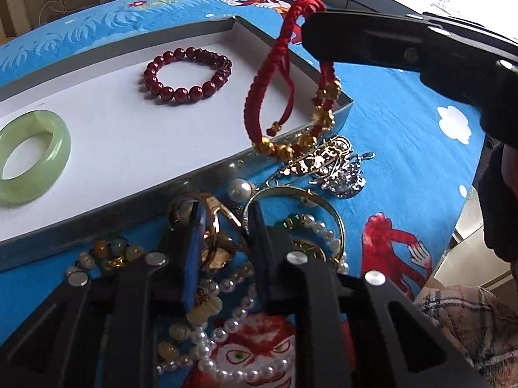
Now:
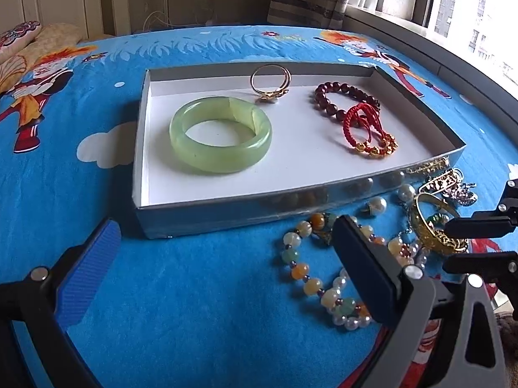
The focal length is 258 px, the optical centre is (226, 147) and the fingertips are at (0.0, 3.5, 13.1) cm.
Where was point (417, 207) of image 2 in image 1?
[258, 209]
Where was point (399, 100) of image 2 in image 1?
[265, 52]
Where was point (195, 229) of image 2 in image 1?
[8, 264]
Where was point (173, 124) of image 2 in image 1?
out of view
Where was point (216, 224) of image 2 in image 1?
[24, 257]
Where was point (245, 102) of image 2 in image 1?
[50, 112]
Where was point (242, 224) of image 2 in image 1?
[47, 254]
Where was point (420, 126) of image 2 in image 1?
[292, 82]
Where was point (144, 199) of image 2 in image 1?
out of view
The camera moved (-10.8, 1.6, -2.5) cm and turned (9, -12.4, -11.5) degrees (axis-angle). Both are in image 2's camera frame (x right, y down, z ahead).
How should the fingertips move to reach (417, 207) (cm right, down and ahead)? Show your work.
In image 1: (258, 209)
Lens distortion: too large to triangulate
Depth by eye ~ 14.5 cm
Right of the camera ~ 13.8 cm
Down from the camera ~ 4.3 cm
Offset = (right, down, depth) - fingertips = (13.8, 4.3, 14.5) - (0.0, 3.5, 13.1) = (13.8, 0.8, 1.4) cm
Between the fingers? no
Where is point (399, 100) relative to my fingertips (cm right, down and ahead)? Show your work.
In image 1: (265, 52)
Lens distortion: too large to triangulate
Depth by eye ~ 26.0 cm
Right of the camera ~ 21.2 cm
Down from the camera ~ -5.8 cm
Offset = (right, down, depth) - fingertips = (21.2, -5.8, 26.0) - (0.0, 3.5, 13.1) = (21.2, -9.3, 12.9) cm
Between the fingers? no
